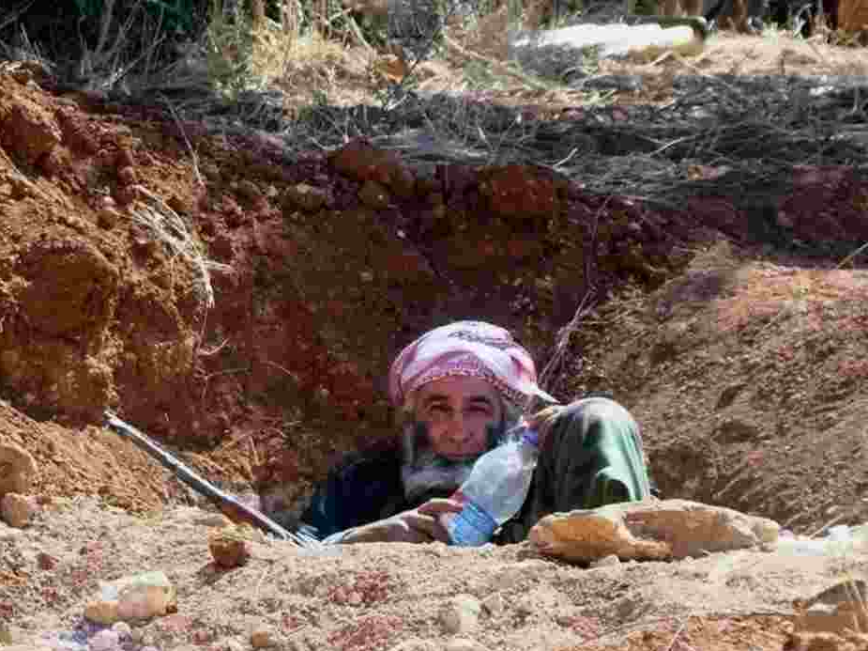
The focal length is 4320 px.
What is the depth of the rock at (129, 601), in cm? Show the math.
Endpoints: (83, 609), (175, 590)
Real size ≈ 17.7 cm
Size in the image = √((175 - 83)² + (609 - 590)²) = 94 px
Distance = focal length × real size / size in the image = 4320 × 17.7 / 94 = 813.4 cm
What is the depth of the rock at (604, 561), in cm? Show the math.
Endpoints: (588, 563), (621, 562)
Real size ≈ 6.2 cm
Size in the image = √((621 - 588)² + (563 - 562)²) = 33 px
Distance = focal length × real size / size in the image = 4320 × 6.2 / 33 = 811.6 cm
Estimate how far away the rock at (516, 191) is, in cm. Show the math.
Endpoints: (481, 192), (560, 192)
Real size ≈ 25.7 cm
Size in the image = 560 - 481 = 79 px
Distance = focal length × real size / size in the image = 4320 × 25.7 / 79 = 1405.4 cm
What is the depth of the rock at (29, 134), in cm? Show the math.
Endpoints: (29, 101), (29, 165)
Real size ≈ 18.8 cm
Size in the image = 165 - 101 = 64 px
Distance = focal length × real size / size in the image = 4320 × 18.8 / 64 = 1269.0 cm
